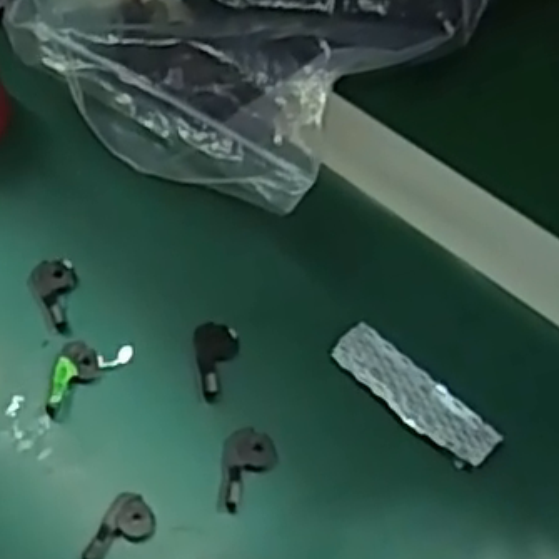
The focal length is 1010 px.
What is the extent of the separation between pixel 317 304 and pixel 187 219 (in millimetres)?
99

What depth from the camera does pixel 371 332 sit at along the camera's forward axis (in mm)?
604

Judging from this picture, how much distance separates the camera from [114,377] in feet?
1.969

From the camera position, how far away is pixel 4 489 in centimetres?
58.5

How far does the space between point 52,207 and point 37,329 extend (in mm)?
87

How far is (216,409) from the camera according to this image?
1.949ft

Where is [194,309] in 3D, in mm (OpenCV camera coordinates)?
(-52, 18, 616)

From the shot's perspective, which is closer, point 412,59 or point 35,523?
point 35,523

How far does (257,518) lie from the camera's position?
22.47 inches

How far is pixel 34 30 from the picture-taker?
579 millimetres

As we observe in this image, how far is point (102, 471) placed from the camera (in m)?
0.582

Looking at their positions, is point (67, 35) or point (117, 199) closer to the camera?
point (67, 35)

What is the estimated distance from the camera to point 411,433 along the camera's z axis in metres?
0.583

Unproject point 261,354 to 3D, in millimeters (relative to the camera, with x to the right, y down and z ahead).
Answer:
(-11, 45, 607)

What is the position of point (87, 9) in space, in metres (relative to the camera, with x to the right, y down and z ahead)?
(-0.129, -0.182, 0.661)

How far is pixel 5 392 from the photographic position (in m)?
0.596

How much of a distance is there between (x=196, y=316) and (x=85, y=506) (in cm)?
12.8

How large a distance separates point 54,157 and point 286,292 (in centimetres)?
18.3

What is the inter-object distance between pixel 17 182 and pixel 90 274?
88 millimetres

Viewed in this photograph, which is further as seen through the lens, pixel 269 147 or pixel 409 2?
pixel 409 2
